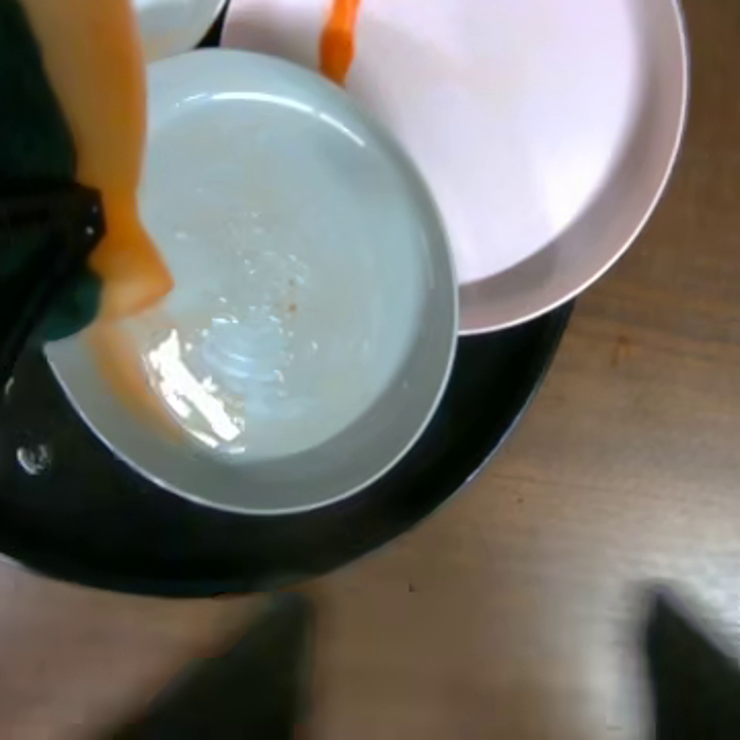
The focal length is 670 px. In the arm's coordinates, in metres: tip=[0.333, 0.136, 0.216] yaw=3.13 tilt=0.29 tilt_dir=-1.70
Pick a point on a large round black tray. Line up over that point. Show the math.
Large round black tray: at (79, 516)
Spot straight below the gripper: (454, 376)
Gap right in the picture ≈ -0.181 m
Gap up in the picture ≈ -0.070 m
Picture right, in the arm's axes = (cos(yaw), sin(yaw)) = (cos(3.13), sin(3.13)) = (-1.000, 0.012)
Picture up, in the arm's axes = (-sin(yaw), cos(yaw)) = (-0.012, -1.000)
Move = gap right × picture right + gap up × picture up = -0.181 × (-1.000, 0.012) + (-0.070) × (-0.012, -1.000) = (0.182, 0.068) m
Target = tip + move = (0.333, 0.136) + (0.182, 0.068) = (0.515, 0.204) m
Distance to move = √(0.182² + 0.068²) = 0.194 m
Lined up to begin with (within 0.02 m)? 0.194 ≥ 0.02, so no
